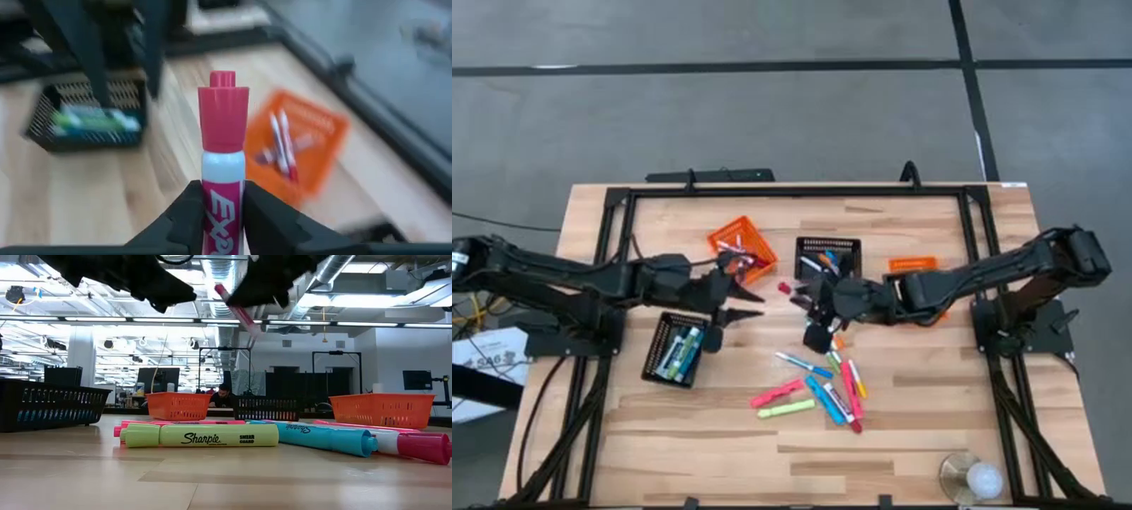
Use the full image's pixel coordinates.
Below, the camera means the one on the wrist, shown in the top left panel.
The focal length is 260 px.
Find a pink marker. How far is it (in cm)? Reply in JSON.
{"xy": [223, 171], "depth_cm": 9.2}
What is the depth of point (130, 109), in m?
0.408
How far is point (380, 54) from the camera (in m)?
2.335
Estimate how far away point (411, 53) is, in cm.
235.9
